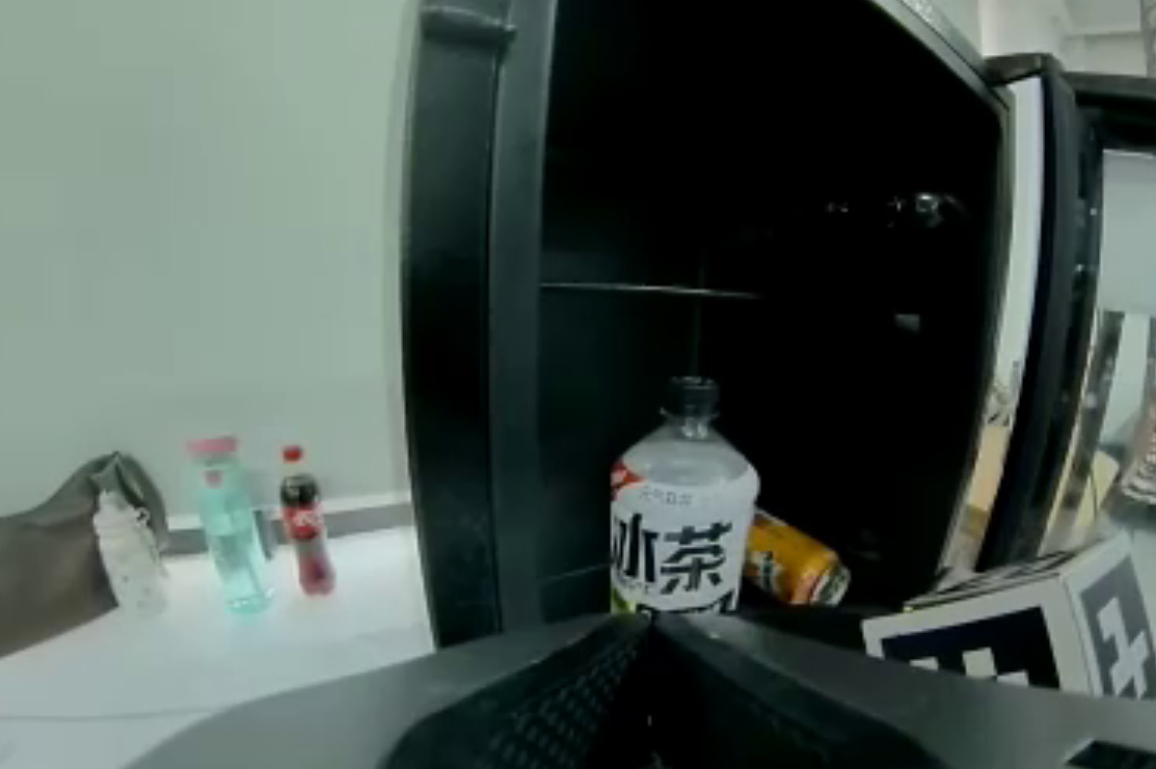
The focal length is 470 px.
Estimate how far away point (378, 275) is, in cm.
71.4
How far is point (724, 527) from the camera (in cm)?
24.1
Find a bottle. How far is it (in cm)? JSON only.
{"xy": [680, 518], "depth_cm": 23.7}
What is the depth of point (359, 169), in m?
0.659
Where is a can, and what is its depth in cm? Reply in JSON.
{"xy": [789, 568], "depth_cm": 39.3}
